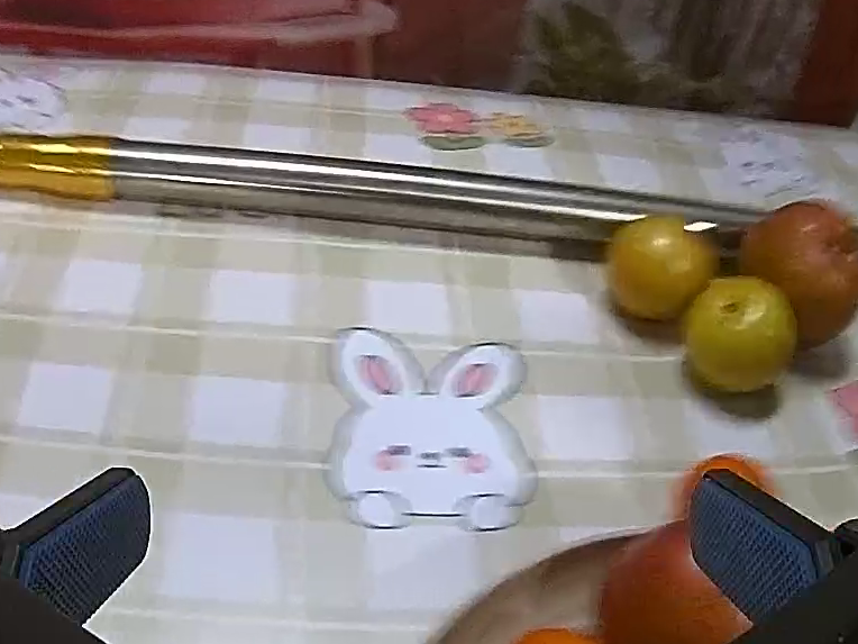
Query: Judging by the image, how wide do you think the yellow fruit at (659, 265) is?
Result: 1.7 inches
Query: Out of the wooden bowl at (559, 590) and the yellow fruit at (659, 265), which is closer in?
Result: the wooden bowl
